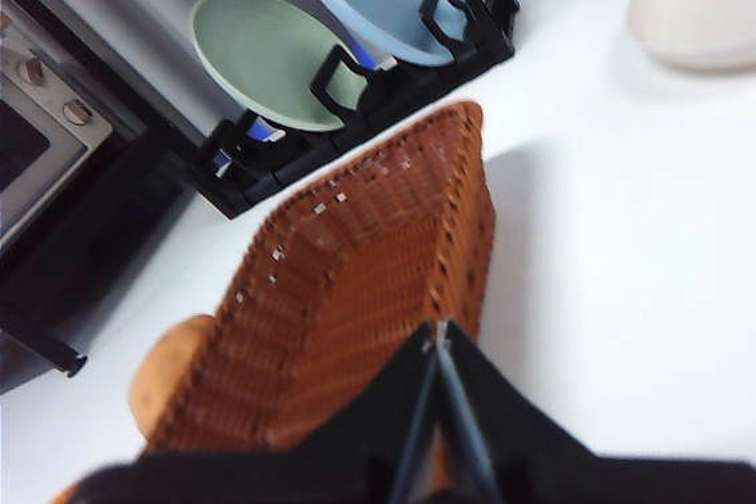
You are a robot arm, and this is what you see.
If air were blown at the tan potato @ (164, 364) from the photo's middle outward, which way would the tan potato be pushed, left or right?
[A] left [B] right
A

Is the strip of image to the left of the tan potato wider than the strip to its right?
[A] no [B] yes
A

